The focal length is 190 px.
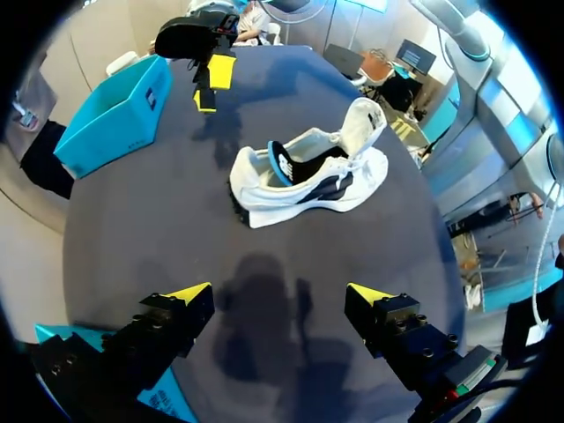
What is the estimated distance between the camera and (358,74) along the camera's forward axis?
1.167 metres

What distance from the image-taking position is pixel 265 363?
0.211m

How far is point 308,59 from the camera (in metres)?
0.588

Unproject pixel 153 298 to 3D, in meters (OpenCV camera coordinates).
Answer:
(-0.057, 0.037, 0.063)

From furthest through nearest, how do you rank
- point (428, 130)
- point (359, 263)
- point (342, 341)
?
point (428, 130), point (359, 263), point (342, 341)

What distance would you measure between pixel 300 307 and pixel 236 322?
0.319ft

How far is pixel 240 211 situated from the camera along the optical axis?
0.978ft

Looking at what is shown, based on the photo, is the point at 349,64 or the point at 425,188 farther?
the point at 349,64

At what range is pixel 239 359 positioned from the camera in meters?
0.210

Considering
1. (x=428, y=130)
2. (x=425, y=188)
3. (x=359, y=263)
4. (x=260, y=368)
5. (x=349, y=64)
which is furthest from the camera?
(x=428, y=130)

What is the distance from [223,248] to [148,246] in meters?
0.140

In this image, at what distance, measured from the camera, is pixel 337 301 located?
0.256m

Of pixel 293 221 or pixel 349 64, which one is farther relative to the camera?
pixel 349 64

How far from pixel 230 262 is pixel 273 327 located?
117 millimetres

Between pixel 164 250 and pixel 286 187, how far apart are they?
222mm

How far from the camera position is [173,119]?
1.237 ft

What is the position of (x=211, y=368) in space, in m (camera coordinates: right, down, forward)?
(-0.104, 0.233, 0.197)

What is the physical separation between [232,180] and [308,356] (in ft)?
0.904

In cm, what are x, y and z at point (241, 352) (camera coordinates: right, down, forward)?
(-5.8, 20.1, 21.4)

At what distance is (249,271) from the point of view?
0.264m

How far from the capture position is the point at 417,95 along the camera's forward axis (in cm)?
158.4

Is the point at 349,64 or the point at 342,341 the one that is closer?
the point at 342,341

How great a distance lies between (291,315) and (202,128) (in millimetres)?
414
